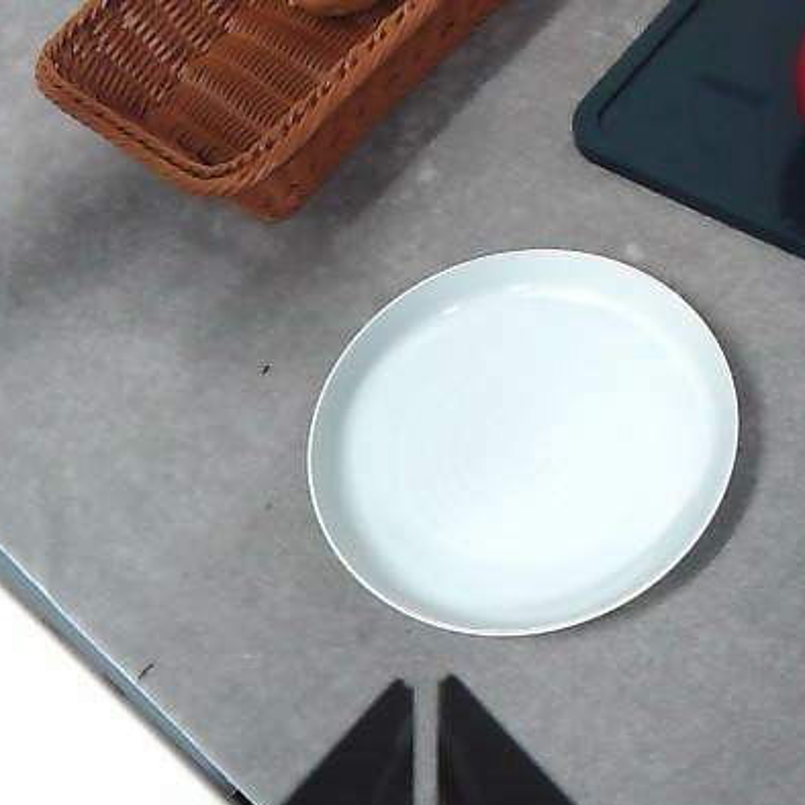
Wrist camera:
width (the plate):
0.18 metres
the tray depth value:
0.44 metres
lens-to-plate distance:
0.41 metres
